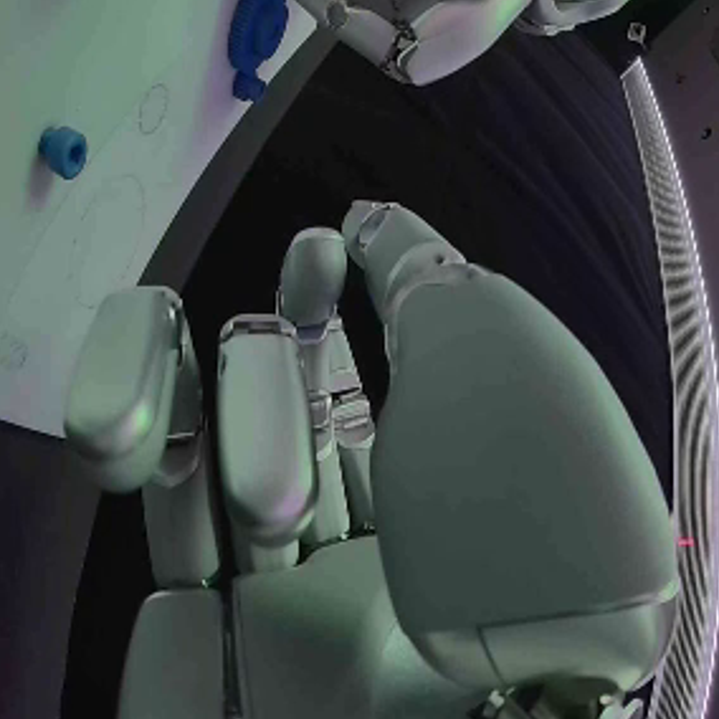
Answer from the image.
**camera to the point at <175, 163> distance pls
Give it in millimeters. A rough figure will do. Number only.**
199

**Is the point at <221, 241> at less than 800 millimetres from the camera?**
Yes

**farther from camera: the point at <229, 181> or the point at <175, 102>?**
point at <229, 181>

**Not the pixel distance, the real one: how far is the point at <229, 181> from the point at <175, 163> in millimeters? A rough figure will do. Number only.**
162

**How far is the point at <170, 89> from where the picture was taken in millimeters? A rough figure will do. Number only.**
152

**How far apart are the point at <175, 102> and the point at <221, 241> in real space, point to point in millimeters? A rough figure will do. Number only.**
232

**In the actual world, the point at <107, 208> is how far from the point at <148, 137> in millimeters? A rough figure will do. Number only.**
38

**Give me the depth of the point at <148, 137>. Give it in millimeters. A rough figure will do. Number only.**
155

